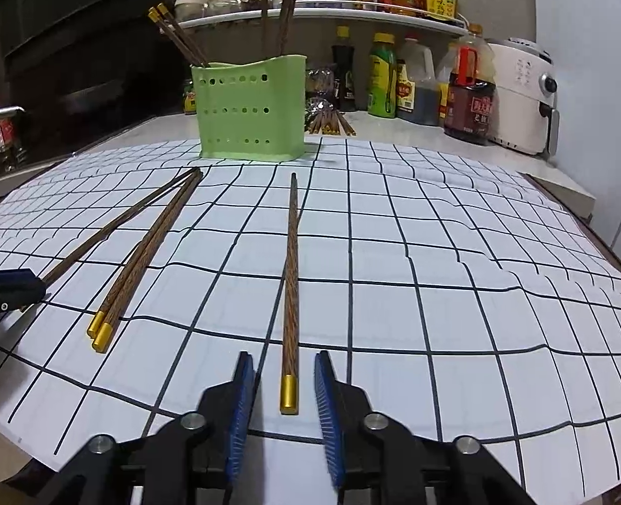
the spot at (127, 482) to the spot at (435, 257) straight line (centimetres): 21
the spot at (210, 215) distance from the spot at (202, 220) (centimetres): 1
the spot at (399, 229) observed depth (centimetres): 23
